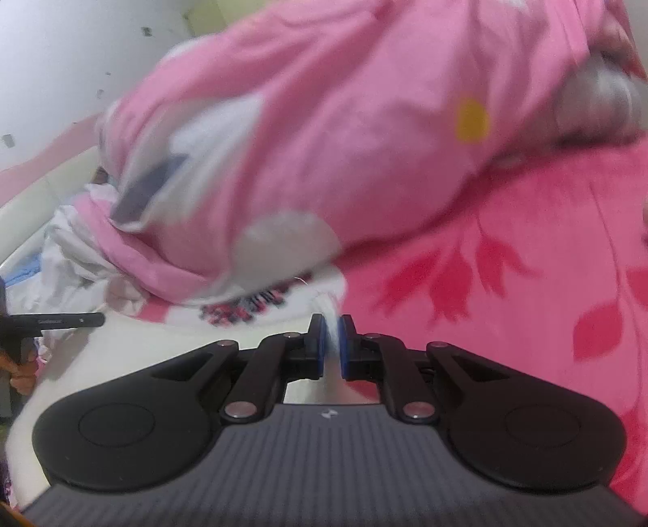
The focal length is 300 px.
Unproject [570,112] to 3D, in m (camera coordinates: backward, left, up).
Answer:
(-0.277, -0.323, 0.188)

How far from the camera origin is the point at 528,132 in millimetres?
299

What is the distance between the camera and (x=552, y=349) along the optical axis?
149 millimetres

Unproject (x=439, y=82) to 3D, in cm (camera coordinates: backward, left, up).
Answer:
(-24.1, -10.4, 16.2)

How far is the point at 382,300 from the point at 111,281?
0.40m

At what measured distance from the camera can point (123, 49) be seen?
1265 millimetres

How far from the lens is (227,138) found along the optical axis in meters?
0.25

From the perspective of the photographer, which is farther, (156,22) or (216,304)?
(156,22)

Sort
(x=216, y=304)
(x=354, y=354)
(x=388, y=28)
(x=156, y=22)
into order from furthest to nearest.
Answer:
(x=156, y=22) > (x=216, y=304) > (x=388, y=28) > (x=354, y=354)

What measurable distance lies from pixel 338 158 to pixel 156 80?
31.1 cm

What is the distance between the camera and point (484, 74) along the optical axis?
0.813 feet

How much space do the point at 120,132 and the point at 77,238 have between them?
19.5 centimetres

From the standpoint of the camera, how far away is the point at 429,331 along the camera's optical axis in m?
0.20

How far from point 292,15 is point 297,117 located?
0.17 m

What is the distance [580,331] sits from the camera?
5.75 inches

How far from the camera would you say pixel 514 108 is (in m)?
0.27

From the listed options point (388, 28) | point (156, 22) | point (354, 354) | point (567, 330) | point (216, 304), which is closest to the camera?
point (354, 354)

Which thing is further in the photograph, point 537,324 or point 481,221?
point 481,221

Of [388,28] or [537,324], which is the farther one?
[388,28]

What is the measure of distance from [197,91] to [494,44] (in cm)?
33.4

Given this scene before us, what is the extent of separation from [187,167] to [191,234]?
0.07 metres

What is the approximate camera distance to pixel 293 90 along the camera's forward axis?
0.25 metres

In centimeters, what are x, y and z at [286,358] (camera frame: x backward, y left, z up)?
(-8.9, 1.3, -3.2)
